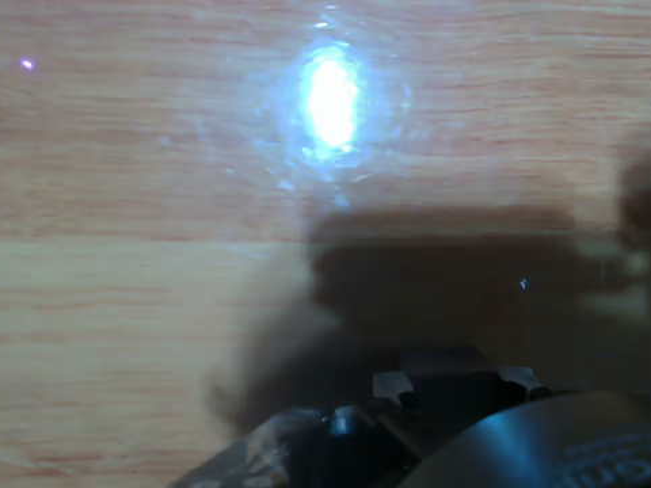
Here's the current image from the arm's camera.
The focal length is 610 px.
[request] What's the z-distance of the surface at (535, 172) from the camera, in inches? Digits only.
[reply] 8.6
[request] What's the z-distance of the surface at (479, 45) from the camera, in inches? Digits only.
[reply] 8.4
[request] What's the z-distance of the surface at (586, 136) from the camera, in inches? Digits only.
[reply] 8.5
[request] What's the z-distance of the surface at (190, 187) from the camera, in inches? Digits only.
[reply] 8.7
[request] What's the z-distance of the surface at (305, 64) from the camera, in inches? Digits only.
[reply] 8.5
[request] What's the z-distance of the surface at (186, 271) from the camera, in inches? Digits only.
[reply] 8.9
